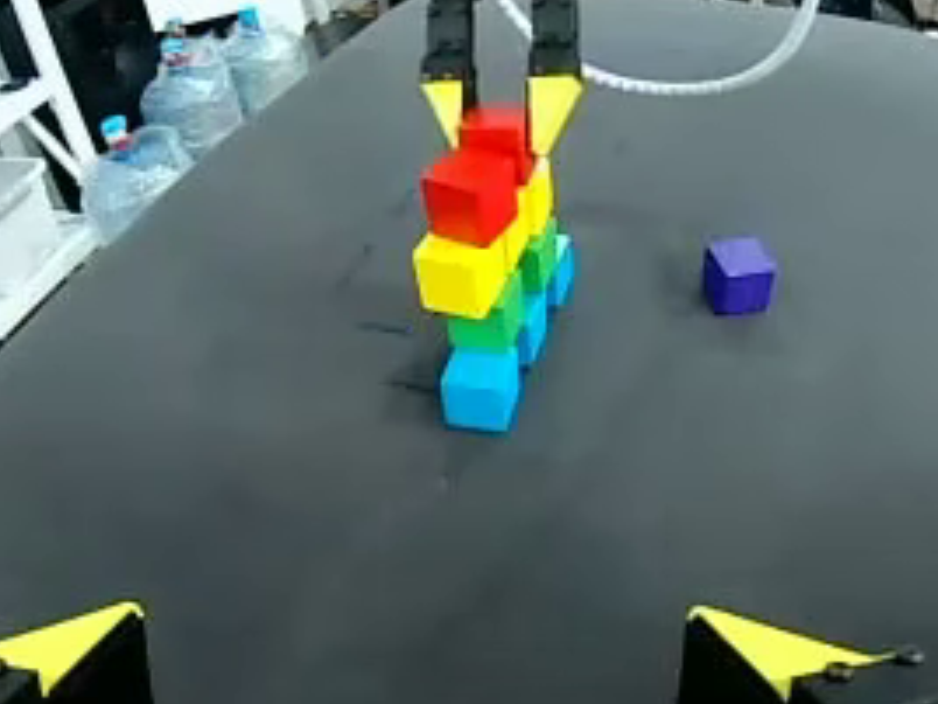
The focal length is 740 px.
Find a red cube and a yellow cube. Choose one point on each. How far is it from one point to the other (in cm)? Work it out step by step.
Red cube: pixel (467, 190), depth ≈ 30.1 cm
Yellow cube: pixel (460, 278), depth ≈ 31.5 cm
Difference in the image plane ≈ 3.5 cm
Depth difference = 31.5 − 30.1 = 1.4 cm
Straight-line distance = √(difference in the image plane² + depth difference²) = √(3.5² + 1.4²) = 3.8 cm
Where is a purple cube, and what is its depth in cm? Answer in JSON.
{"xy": [740, 271], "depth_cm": 36.8}
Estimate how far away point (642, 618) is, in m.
0.272
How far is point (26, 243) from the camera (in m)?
1.629
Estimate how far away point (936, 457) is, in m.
0.293
